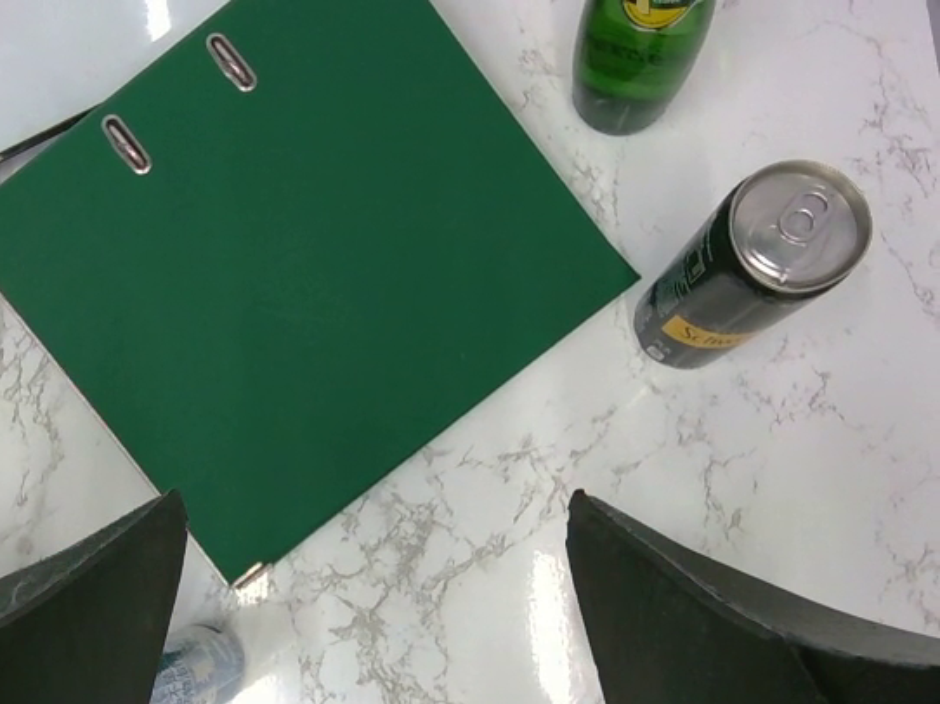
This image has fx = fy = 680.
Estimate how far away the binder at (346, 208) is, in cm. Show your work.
Physical size ≈ 31.1 cm
Endpoints: (93, 406), (495, 92)
Size in the image = √((495 − 93)² + (406 − 92)²) = 510 px
Distance from the camera = focal length × physical size ÷ size in the image = 680 × 31.1 ÷ 510 = 41.5 cm
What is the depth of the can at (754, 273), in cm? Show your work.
Physical size ≈ 5.2 cm
Endpoints: (715, 214), (783, 316)
Size in the image = √((783 − 715)² + (316 − 214)²) = 123 px
Distance from the camera = focal length × physical size ÷ size in the image = 680 × 5.2 ÷ 123 = 28.7 cm
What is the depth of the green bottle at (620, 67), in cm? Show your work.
Physical size ≈ 6.4 cm
Endpoints: (574, 67), (691, 67)
Size in the image = 691 − 574 = 117 px
Distance from the camera = focal length × physical size ÷ size in the image = 680 × 6.4 ÷ 117 = 37.2 cm
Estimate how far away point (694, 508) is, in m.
0.392
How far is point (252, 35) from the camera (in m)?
0.402
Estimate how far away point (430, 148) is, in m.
0.409
